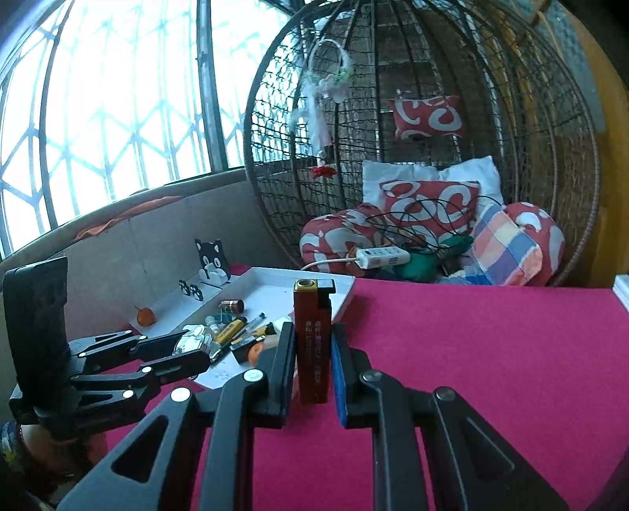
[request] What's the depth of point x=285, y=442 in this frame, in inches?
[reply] 8.4 in
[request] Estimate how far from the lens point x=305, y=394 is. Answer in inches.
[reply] 4.2 in
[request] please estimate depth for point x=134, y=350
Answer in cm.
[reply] 15.0 cm
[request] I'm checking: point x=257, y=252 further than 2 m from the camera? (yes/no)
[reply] no
